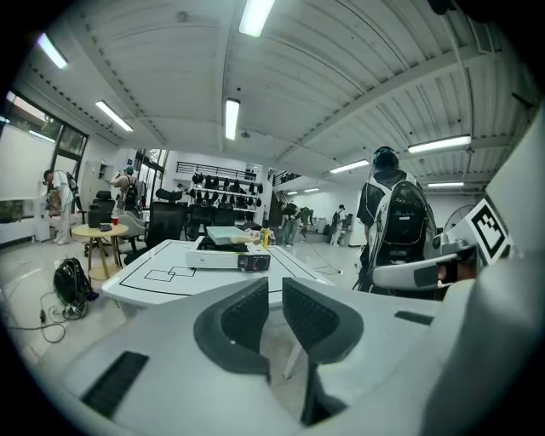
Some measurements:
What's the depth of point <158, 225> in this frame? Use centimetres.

116.2 cm

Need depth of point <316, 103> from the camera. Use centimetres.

161.2 cm

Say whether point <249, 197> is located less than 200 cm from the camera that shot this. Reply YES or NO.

NO

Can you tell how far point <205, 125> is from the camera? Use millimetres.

2322 mm

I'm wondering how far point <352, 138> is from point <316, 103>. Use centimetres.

120.1 cm

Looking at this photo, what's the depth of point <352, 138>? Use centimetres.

226.9 cm

